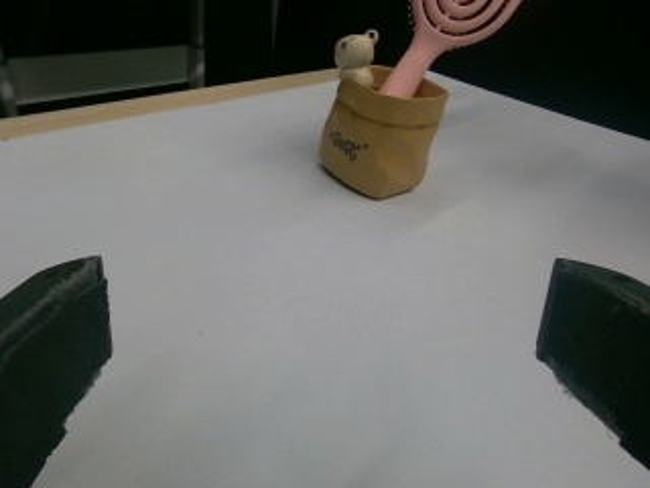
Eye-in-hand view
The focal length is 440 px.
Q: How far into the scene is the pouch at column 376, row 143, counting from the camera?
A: approx. 30.9 centimeters
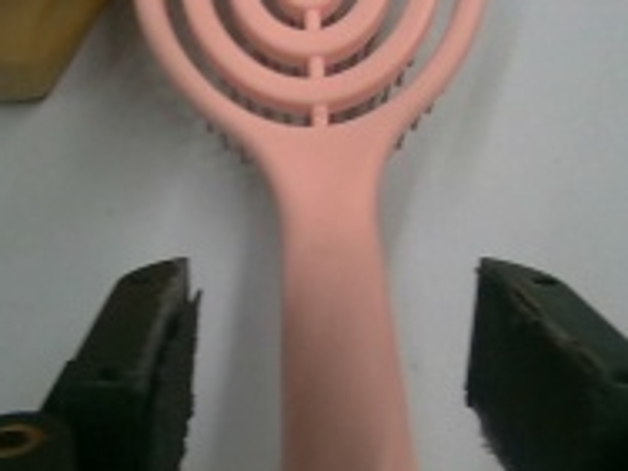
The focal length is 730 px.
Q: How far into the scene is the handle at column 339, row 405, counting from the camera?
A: approx. 13.0 centimeters
